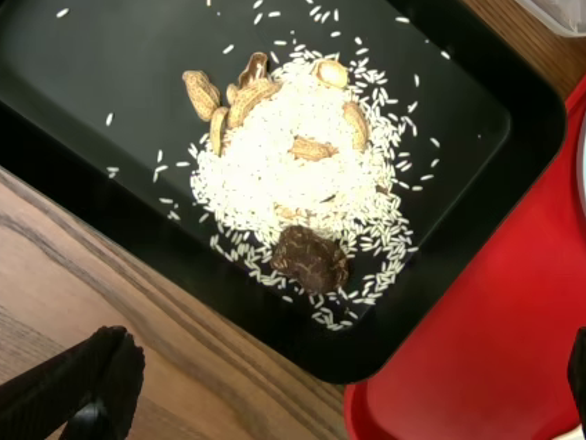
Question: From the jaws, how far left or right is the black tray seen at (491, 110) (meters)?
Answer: Around 0.077 meters right.

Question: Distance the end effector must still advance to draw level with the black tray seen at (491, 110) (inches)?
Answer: Estimated 6.9 inches.

